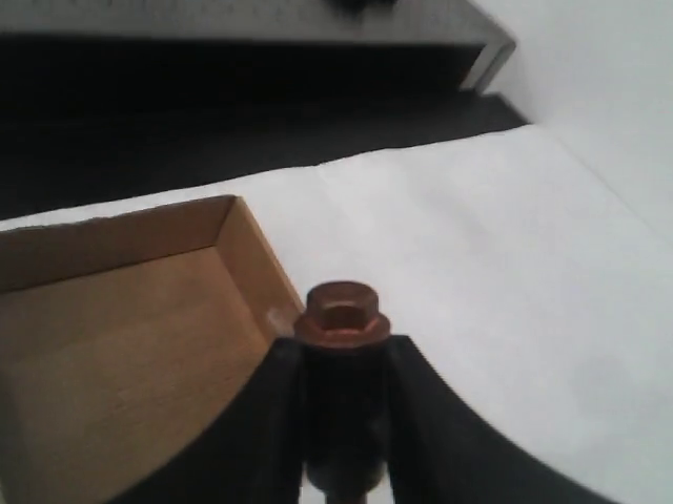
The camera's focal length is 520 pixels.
(1) For point (332, 295) and point (390, 101), which is farther from the camera? Answer in a sentence.
Solution: I'd go with point (390, 101).
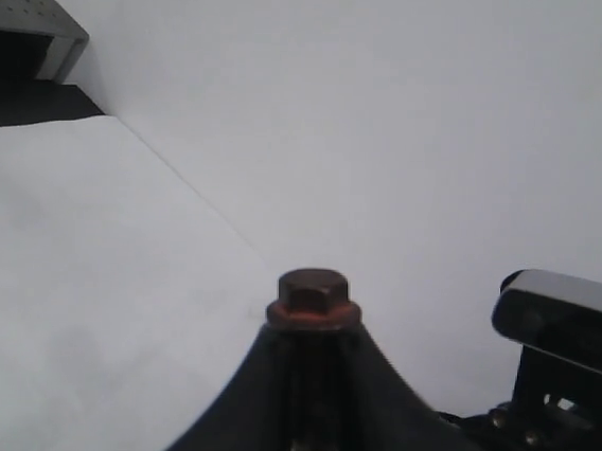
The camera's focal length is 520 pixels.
(2) For point (197, 299) and point (316, 412), which is farther from the camera? Answer in a sentence.
Solution: I'd go with point (197, 299).
